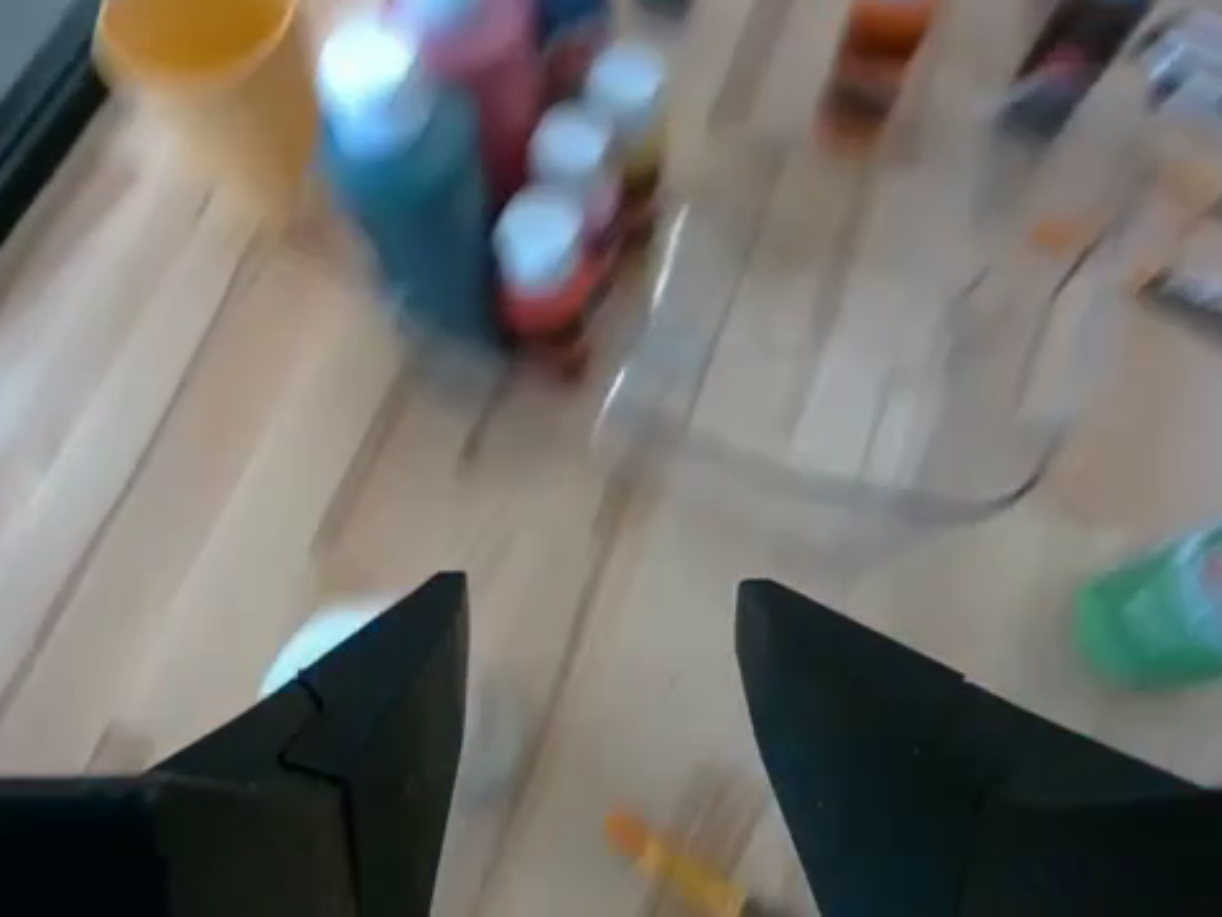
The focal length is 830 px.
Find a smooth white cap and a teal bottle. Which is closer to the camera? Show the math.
Smooth white cap: pixel (627, 77), depth ≈ 29.2 cm
Teal bottle: pixel (400, 123), depth ≈ 22.8 cm
Compare the depths: 22.8 < 29.2
Closer: teal bottle
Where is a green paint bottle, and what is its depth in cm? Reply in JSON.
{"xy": [1215, 610], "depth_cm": 24.0}
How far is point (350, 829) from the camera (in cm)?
6.1
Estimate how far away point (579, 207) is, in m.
0.29
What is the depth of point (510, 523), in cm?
34.7
